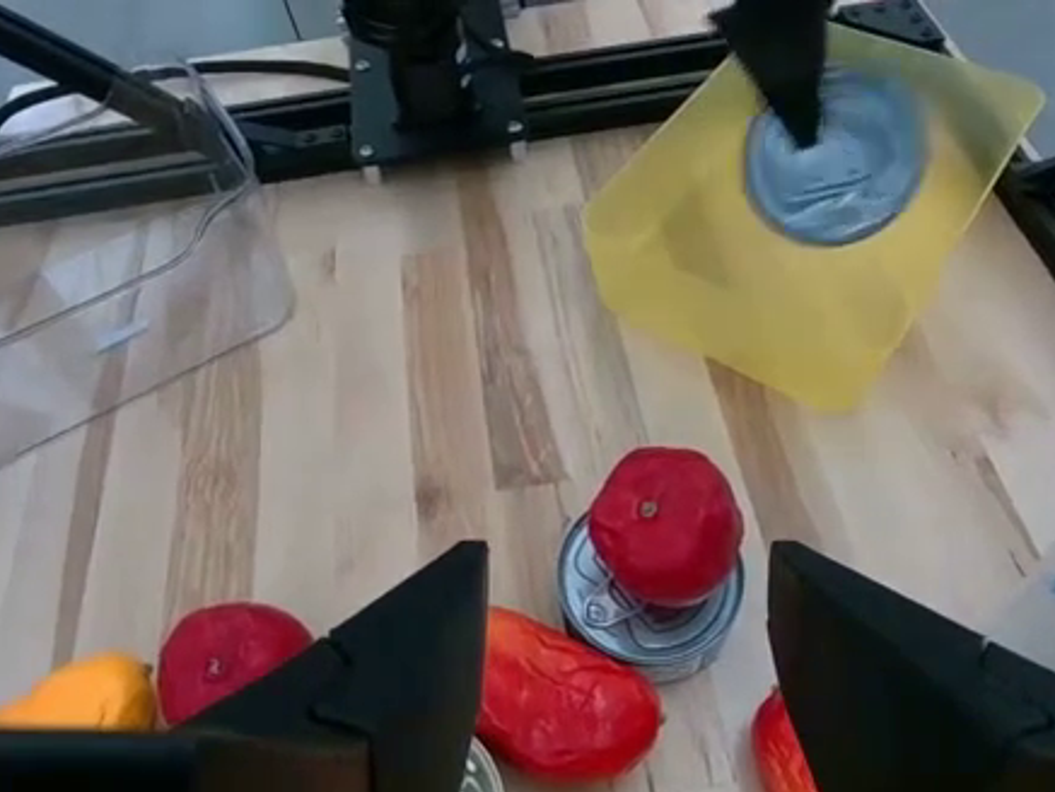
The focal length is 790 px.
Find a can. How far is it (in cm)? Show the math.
Pixel: (667, 641)
Edges: (558, 584), (728, 627)
Size in the image = √((728 - 558)² + (627 - 584)²) = 175 px
Physical size ≈ 8.0 cm
Distance from the camera = focal length · physical size / size in the image = 790 · 8.0 / 175 = 36.1 cm
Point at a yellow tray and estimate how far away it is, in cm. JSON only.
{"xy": [742, 312], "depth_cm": 41.3}
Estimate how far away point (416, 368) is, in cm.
47.7
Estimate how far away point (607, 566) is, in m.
0.33
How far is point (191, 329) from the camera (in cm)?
46.5
